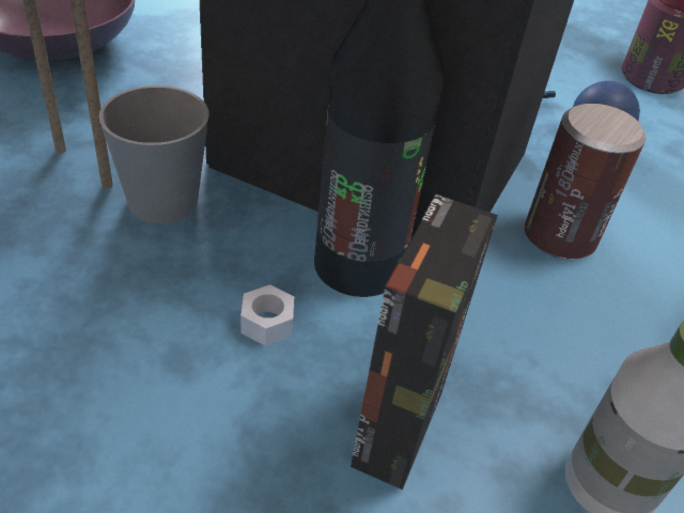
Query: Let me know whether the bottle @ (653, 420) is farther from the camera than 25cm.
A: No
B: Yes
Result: B
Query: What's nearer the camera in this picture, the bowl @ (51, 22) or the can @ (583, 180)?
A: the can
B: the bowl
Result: A
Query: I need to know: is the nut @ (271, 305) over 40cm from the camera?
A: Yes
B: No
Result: A
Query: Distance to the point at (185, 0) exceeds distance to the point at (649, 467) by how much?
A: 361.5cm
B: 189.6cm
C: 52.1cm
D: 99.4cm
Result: C
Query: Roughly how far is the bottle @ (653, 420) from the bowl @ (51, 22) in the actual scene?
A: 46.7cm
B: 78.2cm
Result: B
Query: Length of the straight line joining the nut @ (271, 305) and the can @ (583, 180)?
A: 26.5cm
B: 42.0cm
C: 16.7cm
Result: A
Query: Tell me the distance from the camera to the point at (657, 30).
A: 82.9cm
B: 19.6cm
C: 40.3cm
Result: A
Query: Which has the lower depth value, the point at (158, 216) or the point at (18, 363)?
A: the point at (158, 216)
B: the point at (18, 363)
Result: B
